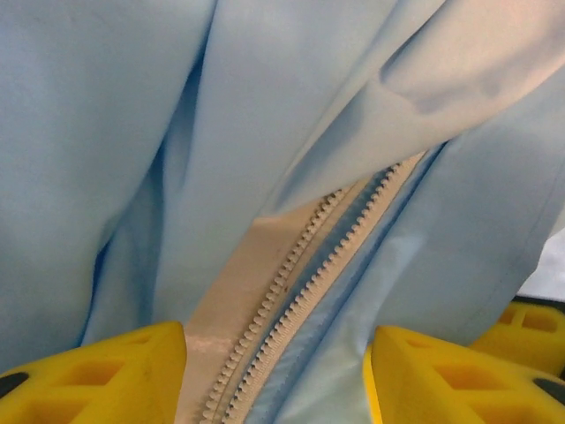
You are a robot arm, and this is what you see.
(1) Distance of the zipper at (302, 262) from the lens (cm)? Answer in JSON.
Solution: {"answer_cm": 11.0}
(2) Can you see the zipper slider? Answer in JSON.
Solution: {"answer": false}
